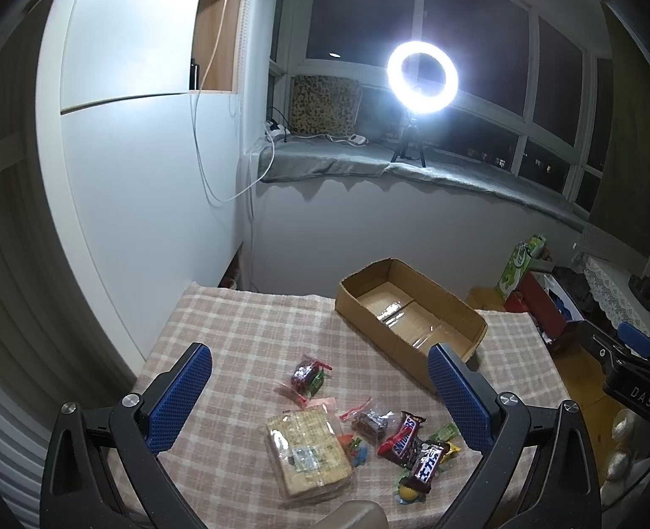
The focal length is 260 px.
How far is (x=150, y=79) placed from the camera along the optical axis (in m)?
0.25

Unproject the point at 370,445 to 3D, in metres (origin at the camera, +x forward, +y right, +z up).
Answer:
(0.282, 0.062, -0.241)

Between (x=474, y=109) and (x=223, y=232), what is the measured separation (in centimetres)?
159.4

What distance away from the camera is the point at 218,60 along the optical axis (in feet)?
1.81

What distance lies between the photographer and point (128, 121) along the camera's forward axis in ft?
0.78

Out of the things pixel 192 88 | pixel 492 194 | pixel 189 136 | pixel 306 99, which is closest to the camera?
pixel 189 136

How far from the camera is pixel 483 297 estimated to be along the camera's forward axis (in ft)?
3.19

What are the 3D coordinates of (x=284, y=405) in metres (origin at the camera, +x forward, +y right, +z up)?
(0.325, -0.057, -0.199)

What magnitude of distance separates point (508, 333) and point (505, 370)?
0.12 m

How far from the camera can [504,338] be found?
455 mm

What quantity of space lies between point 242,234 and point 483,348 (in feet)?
2.71

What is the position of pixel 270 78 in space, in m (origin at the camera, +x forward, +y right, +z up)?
(1.064, -0.276, 0.961)

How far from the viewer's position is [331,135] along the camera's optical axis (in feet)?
3.82

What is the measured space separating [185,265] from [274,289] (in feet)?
1.86

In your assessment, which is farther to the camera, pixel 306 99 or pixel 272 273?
pixel 306 99

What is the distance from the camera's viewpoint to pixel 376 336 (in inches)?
16.50

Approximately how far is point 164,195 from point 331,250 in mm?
642

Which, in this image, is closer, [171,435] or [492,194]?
[171,435]

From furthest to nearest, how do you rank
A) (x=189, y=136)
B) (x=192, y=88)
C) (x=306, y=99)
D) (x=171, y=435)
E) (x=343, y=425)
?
1. (x=306, y=99)
2. (x=192, y=88)
3. (x=189, y=136)
4. (x=343, y=425)
5. (x=171, y=435)

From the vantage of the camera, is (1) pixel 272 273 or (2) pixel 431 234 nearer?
(2) pixel 431 234

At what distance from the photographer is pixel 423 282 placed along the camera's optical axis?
51.3cm

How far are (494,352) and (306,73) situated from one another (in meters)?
1.50

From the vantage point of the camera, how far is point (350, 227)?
2.910 ft
